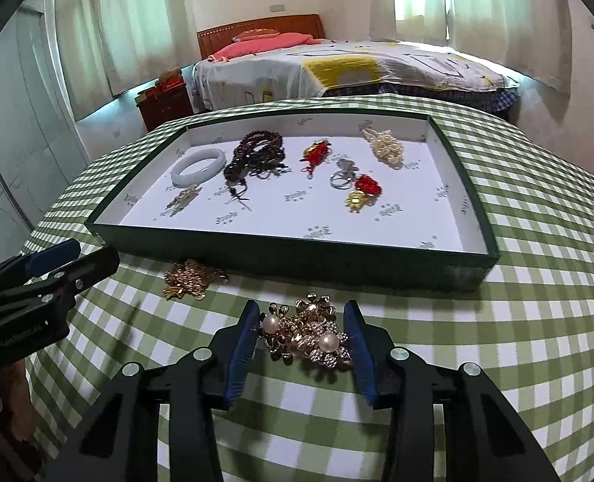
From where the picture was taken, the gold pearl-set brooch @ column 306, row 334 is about 111 mm away.
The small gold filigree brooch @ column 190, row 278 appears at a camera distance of 151 mm.
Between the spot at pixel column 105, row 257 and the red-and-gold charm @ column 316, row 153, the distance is 202 mm.
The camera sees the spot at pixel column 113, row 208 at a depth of 214 mm.
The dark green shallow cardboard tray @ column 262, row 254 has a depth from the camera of 136 mm.
